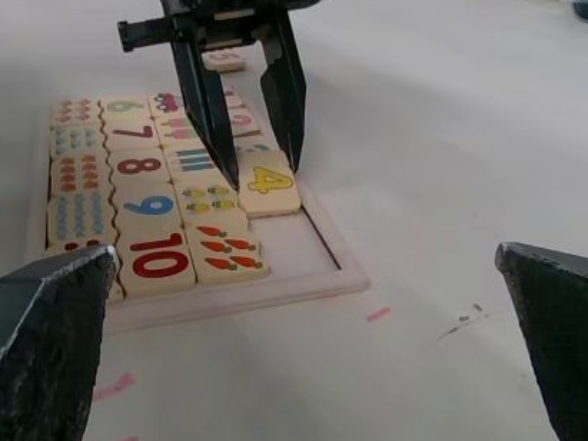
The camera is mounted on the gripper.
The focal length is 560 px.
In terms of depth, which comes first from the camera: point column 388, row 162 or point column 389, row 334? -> Point column 389, row 334
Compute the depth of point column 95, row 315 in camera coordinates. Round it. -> 4in
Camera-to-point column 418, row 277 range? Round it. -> 9in
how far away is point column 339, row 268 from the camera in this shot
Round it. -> 9in
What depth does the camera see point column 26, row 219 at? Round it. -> 10in
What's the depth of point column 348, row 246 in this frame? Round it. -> 10in
